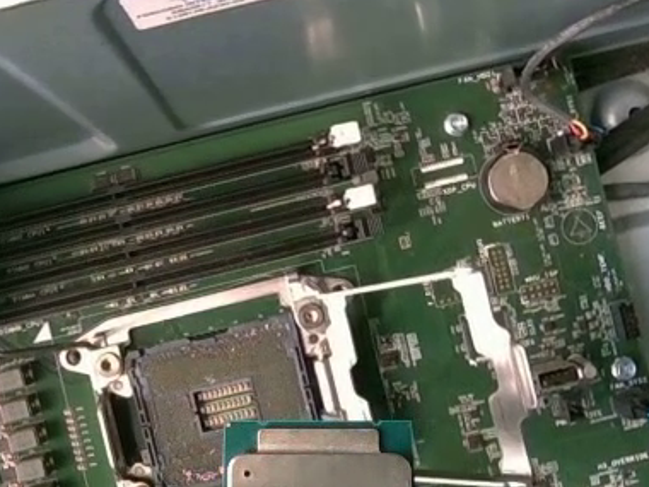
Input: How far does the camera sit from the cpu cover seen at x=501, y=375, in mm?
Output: 231 millimetres
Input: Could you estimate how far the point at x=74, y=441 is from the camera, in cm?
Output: 22 centimetres
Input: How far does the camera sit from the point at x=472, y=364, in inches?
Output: 9 inches
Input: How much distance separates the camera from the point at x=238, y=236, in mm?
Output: 229 millimetres
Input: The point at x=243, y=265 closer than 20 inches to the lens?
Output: yep
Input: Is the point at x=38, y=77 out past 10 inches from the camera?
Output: nope
